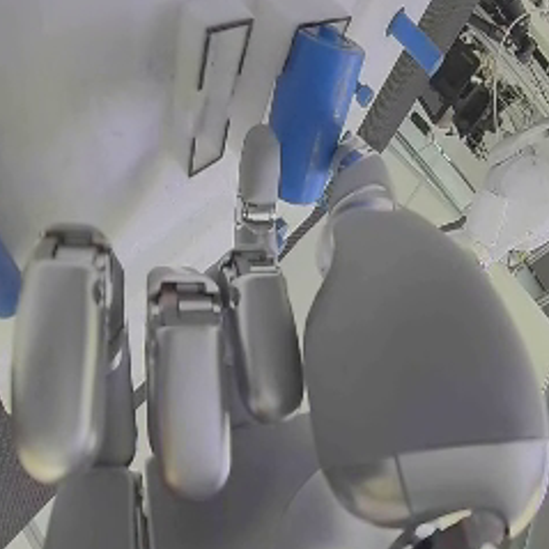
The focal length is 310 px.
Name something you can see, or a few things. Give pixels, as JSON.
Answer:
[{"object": "block", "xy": [315, 106]}]

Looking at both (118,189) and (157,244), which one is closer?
(118,189)

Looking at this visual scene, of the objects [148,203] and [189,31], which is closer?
[189,31]

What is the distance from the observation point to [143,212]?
13.5 cm

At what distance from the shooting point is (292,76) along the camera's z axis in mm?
106

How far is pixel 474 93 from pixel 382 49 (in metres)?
1.67

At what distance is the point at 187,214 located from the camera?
0.17 m

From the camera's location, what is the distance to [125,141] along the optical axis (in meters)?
0.10

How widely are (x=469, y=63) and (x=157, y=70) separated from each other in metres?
1.78

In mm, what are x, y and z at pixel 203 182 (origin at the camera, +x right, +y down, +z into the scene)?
(-38, -38, 159)

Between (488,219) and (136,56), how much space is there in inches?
12.69

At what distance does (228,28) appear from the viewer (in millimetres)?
81

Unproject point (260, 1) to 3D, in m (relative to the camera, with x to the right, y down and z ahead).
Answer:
(-0.006, -0.076, 0.091)

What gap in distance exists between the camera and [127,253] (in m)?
0.14

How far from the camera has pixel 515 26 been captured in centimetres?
45.5

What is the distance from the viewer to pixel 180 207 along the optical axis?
0.16 meters

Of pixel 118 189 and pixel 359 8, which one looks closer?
pixel 118 189
